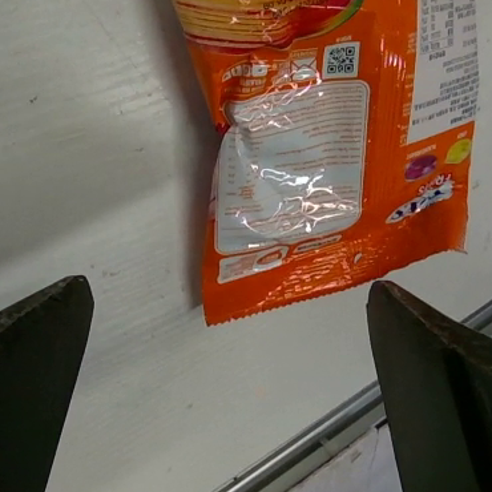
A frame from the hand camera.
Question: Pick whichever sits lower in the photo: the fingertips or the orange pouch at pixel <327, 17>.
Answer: the fingertips

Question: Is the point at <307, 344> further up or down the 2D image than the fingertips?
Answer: down

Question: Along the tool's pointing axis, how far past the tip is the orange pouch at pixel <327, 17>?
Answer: 7.0 cm

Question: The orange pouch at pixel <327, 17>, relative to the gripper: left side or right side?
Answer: right

